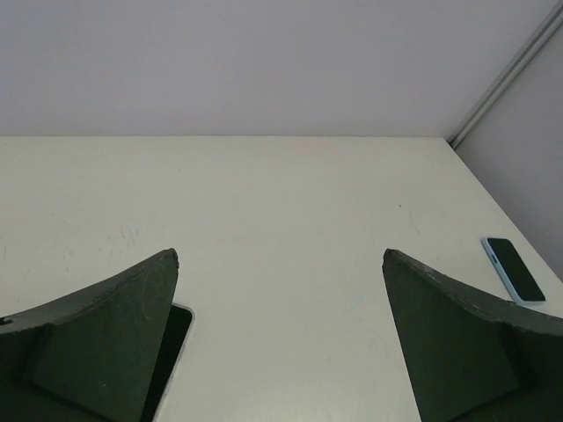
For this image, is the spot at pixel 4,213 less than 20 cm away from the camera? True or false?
false

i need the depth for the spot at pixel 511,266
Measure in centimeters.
Around 69.0 cm.

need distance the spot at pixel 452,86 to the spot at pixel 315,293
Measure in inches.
approx 24.0 in

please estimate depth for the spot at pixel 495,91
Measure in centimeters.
Depth: 85.2 cm.

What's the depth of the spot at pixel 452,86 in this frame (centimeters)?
I'd estimate 80.6 cm.

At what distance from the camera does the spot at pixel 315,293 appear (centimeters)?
Somewhere near 54.5 cm.

